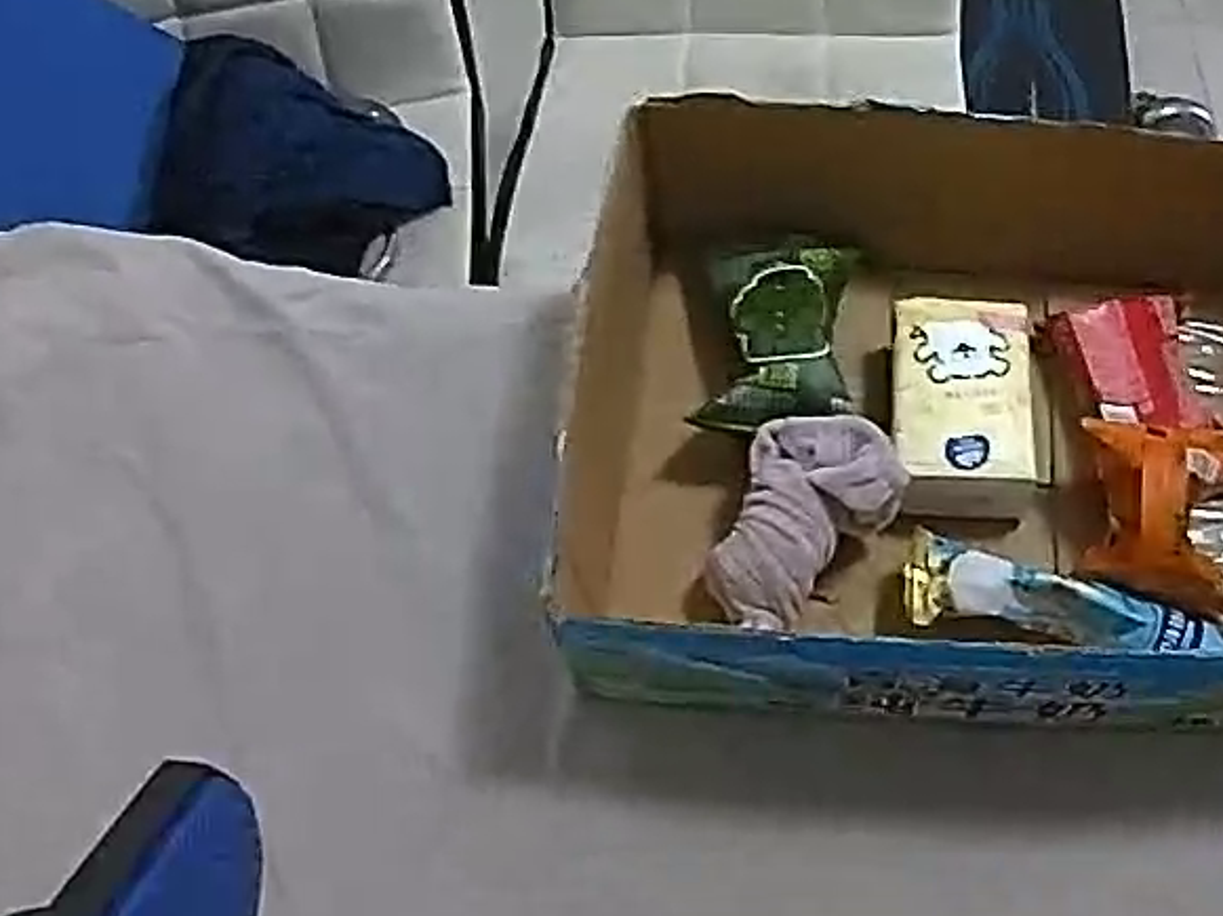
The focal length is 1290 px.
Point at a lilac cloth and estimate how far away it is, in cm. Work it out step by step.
Location: (803, 512)
Endpoints: (713, 598), (872, 421)
Size in pixels = sqrt((872 - 713)^2 + (598 - 421)^2) = 238 px
Actual size ≈ 9.8 cm
Distance = focal length * actual size / size in pixels = 1290 * 9.8 / 238 = 53.1 cm
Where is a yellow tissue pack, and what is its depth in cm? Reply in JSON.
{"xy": [965, 386], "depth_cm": 56.1}
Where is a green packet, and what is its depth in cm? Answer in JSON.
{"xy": [775, 333], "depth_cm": 57.4}
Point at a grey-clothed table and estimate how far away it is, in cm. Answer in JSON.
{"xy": [34, 649], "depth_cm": 50.3}
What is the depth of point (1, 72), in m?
0.819
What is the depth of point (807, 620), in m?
0.541
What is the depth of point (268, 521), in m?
0.555
